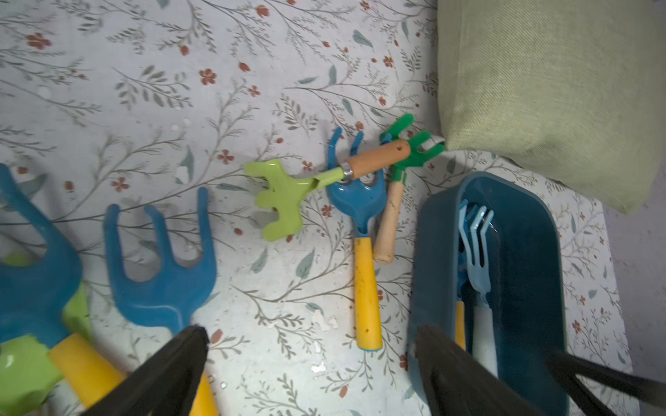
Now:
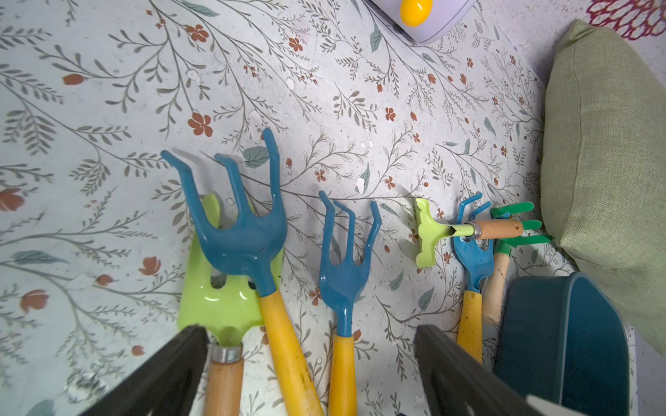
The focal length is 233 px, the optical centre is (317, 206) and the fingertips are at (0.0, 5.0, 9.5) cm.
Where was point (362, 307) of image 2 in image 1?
[217, 305]
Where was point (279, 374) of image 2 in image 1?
out of view
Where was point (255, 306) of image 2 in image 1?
[47, 361]
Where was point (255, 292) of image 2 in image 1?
[45, 346]
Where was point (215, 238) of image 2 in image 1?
out of view
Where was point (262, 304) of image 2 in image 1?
[53, 356]
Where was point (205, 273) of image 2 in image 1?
out of view
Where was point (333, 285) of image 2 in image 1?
[140, 304]
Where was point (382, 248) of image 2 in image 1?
[231, 233]
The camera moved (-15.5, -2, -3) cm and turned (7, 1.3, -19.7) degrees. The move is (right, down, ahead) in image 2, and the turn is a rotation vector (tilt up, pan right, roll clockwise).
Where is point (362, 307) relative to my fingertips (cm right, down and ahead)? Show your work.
Match in image 1: (217, 305)
Lens distortion: small
Without the rotation = (217, 305) rotated by (-7, -1.3, 19.7) degrees = (171, 297)
Parallax in x = 171 - 362 = -191 px
Pixels from centre = 171 - 317 = -146 px
Depth = (focal length × move right - pixels from centre × move ahead) / parallax = (233 × (-15.5) - (-146) × (-3)) / (-191) = (-3611.5 - 438) / (-191) = -4049.5 / (-191) = 21.2 cm
Right of the camera ≈ 4.2 cm
Down from the camera ≈ 8.6 cm
From the fingertips = (right, down, depth) - fingertips = (4.2, 8.6, 21.2) - (0.0, 5.0, 9.5) = (4.2, 3.6, 11.7) cm
If I closed now, would that point be between the fingertips? no
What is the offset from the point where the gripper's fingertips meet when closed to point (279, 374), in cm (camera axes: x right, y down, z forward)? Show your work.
Match in image 1: out of view, so can't triangulate
Depth ≈ 16.1 cm
Right of the camera ≈ -2.6 cm
Down from the camera ≈ 10.9 cm
From the fingertips = (right, down, depth) - fingertips = (-2.6, 10.9, 16.1) - (0.0, 5.0, 9.5) = (-2.6, 5.9, 6.6) cm
If I closed now, would that point be between the fingertips? no
